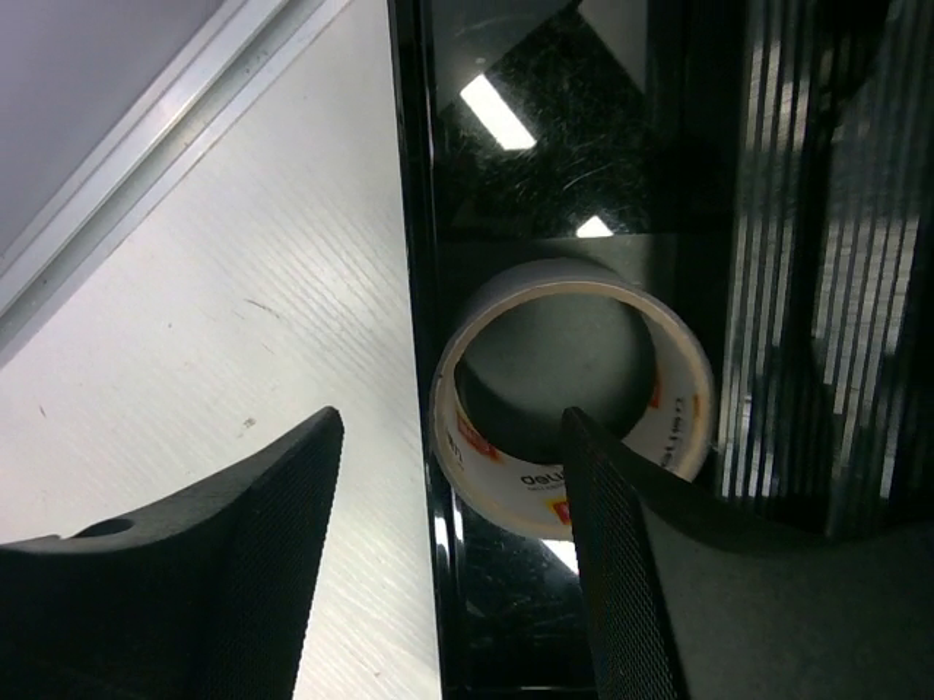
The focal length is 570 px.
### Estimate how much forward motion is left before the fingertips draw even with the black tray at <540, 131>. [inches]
4.0 in

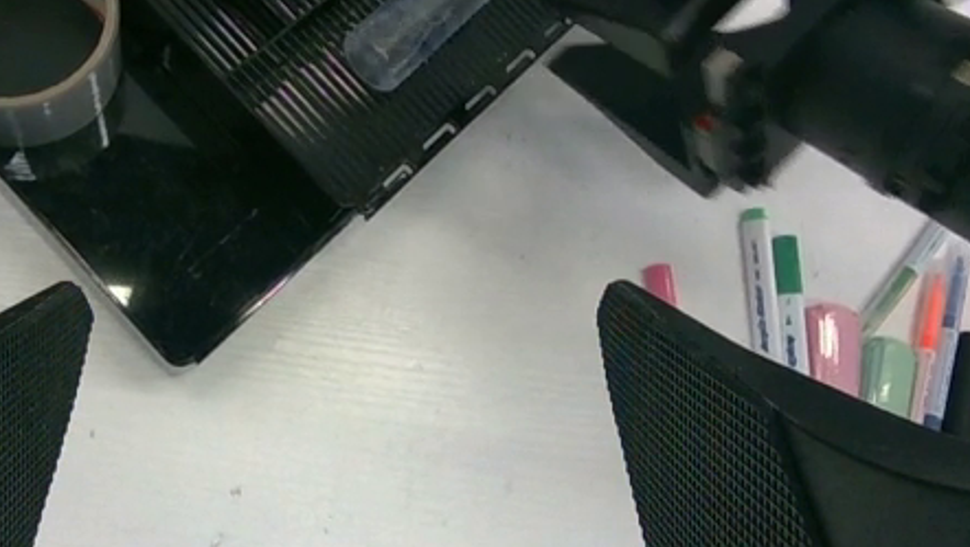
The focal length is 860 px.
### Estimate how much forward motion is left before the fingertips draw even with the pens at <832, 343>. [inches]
5.6 in

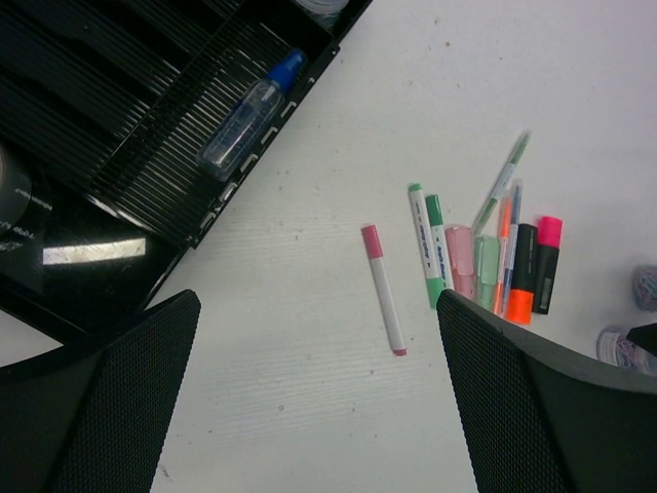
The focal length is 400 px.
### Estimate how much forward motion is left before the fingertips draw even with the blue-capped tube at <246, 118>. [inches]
7.9 in

